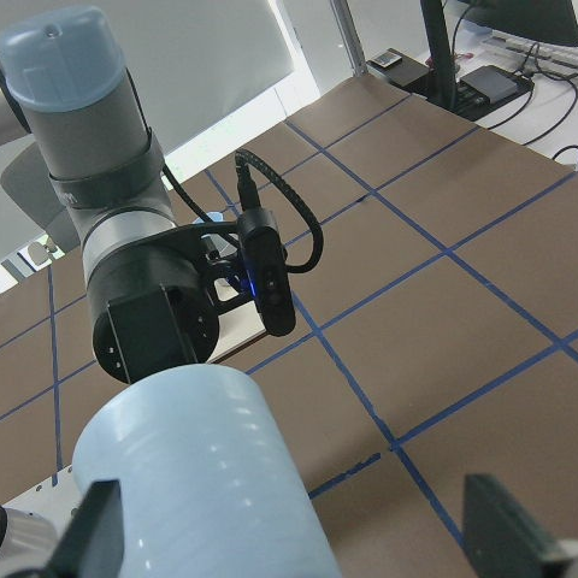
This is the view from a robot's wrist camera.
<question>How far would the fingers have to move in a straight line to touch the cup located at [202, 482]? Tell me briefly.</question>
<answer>Around 4.3 centimeters to the cup located at [202, 482].</answer>
